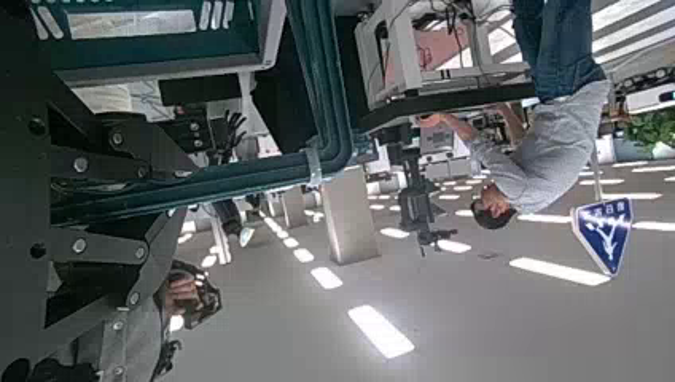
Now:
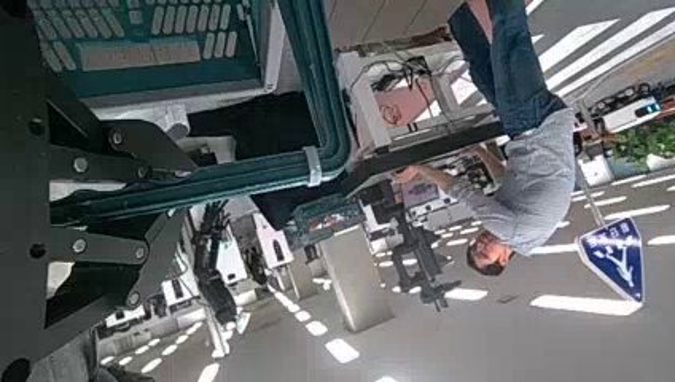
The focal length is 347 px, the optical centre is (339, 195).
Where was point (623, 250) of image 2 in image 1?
[612, 226]
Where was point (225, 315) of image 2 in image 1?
[231, 227]
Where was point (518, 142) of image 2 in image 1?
[547, 106]
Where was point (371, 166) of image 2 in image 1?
[397, 107]
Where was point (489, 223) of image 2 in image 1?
[501, 180]
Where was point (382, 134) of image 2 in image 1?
[414, 76]
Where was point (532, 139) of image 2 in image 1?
[563, 105]
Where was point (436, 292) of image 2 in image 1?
[434, 236]
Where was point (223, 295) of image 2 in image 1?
[231, 208]
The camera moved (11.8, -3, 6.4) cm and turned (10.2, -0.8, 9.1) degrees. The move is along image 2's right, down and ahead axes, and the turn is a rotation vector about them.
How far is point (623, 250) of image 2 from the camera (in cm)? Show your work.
Match in image 1: (612, 226)
Lens distortion: small
Corrected for the turn = (612, 226) rotated by (-10.2, 0.8, -9.1) degrees = (632, 244)
Shift in x = 632 - 623 = 9 px, too small to triangulate
Estimated depth ≈ 211.3 cm
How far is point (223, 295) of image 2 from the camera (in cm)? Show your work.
Match in image 1: (231, 208)
Lens distortion: small
Corrected for the turn = (231, 208) rotated by (-10.2, 0.8, -9.1) degrees = (242, 288)
Shift in x = 242 - 223 = 19 px
Pixels from centre = 242 - 339 = -97 px
Depth = (focal length · move right - pixels from centre · move ahead) / shift = (347 · 11.8 - (-97) · 6.4) / 19 = (4094.6 - (-620.8)) / 19 = 4715.4 / 19 = 248.2 cm
